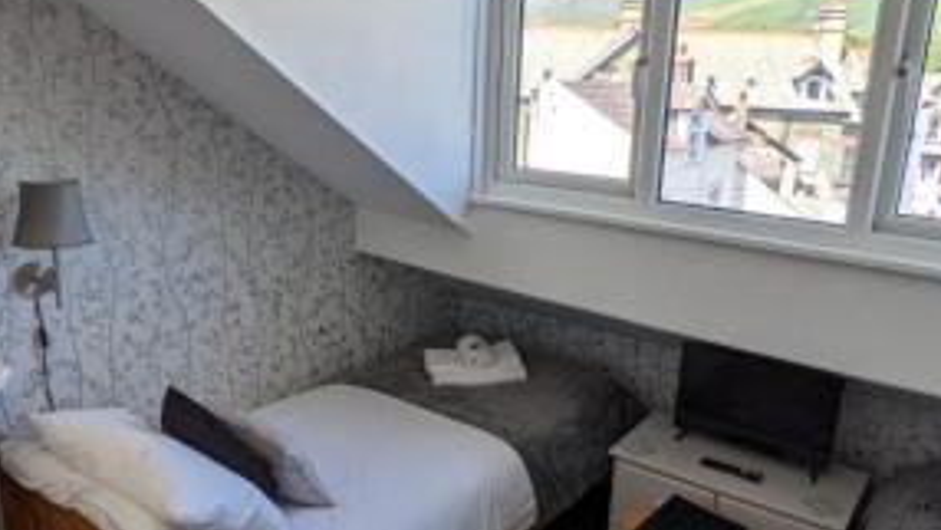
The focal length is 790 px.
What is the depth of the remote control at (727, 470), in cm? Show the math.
Edge pixels: (698, 457), (764, 478)
Actual size across the view: about 23.1 cm
Size in the image = sqrt((764 - 698)^2 + (478 - 457)^2) = 69 px
Distance from the camera = focal length * actual size / size in the image = 790 * 23.1 / 69 = 264.5 cm
